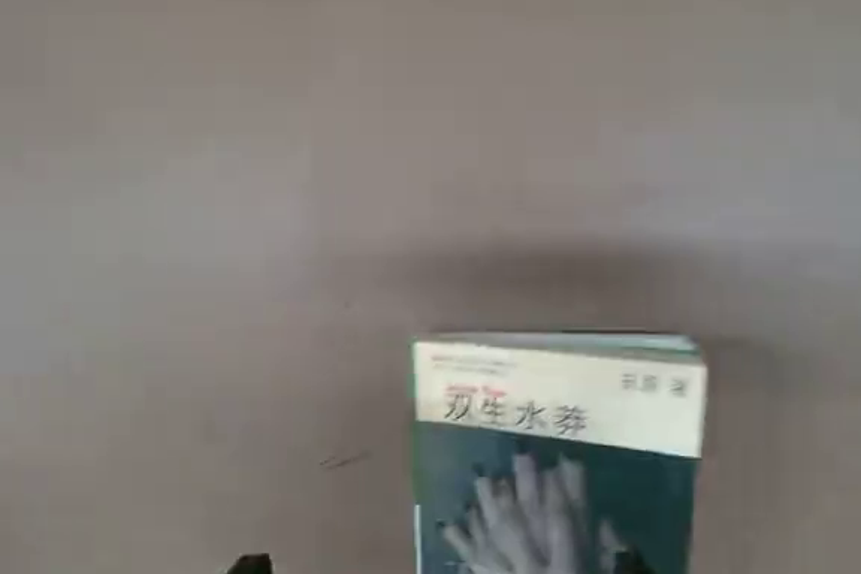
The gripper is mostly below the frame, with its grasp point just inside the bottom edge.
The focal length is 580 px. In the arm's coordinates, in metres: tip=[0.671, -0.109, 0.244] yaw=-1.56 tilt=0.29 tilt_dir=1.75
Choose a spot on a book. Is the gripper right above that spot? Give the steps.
Book: at (556, 440)
Going straight down, the gripper lands at: (558, 397)
Gap right in the picture ≈ 0.000 m
Gap up in the picture ≈ -0.026 m
Picture right, in the arm's axes = (cos(yaw), sin(yaw)) = (cos(-1.56), sin(-1.56)) = (0.011, -1.000)
Picture up, in the arm's axes = (-sin(yaw), cos(yaw)) = (1.000, 0.011)
Move = gap right · picture right + gap up · picture up = 0.000 · (0.011, -1.000) + (-0.026) · (1.000, 0.011) = (-0.026, 0.000) m
Target = tip + move = (0.671, -0.109) + (-0.026, 0.000) = (0.645, -0.109) m
Distance to move = √((-0.026)² + 0.000²) = 0.026 m
Lined up (within 0.02 m)? 0.026 ≥ 0.02, so no
